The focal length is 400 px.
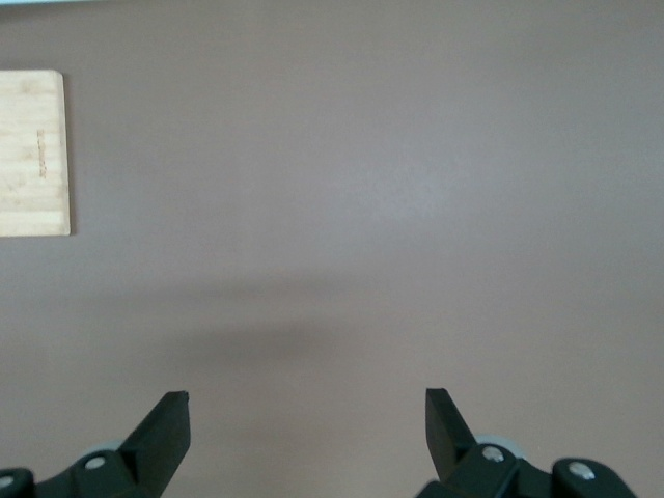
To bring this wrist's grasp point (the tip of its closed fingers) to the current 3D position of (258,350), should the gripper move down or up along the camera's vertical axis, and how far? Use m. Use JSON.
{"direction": "down", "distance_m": 0.090}

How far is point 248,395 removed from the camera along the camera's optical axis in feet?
2.00

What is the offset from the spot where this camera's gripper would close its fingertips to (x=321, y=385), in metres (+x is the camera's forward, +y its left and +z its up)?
(0.441, 0.010, -0.144)

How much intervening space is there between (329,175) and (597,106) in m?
0.40

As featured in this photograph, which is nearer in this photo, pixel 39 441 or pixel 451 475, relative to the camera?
pixel 451 475

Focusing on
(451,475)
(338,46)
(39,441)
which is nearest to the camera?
(451,475)

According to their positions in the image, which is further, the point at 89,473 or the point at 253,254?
the point at 253,254

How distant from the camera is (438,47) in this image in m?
0.57

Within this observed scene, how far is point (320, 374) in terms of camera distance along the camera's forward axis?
60.4 centimetres

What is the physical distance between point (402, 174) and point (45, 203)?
52.7 cm

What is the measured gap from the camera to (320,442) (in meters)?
0.61

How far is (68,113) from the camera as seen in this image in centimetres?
59.1

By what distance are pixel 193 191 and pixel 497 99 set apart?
0.46 meters

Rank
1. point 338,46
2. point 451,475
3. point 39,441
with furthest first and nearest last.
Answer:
point 39,441
point 338,46
point 451,475

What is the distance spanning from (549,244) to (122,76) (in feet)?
2.21

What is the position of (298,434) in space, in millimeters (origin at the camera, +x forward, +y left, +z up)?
(610, 55, -280)

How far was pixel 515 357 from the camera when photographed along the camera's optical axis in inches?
23.39

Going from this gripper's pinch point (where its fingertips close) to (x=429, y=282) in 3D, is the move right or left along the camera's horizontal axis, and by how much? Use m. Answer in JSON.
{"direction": "right", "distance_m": 0.150}

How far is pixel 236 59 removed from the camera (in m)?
0.58

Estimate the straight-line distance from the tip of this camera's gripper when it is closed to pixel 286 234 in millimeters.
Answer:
442

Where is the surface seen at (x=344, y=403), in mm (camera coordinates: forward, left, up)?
(605, -16, -230)

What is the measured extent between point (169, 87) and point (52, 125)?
0.18m

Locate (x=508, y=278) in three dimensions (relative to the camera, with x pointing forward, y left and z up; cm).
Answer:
(58.8, -25.6, -4.1)

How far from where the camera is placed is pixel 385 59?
0.57m

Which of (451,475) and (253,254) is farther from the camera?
(253,254)

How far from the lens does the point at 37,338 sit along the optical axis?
612 mm

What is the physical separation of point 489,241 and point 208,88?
468mm
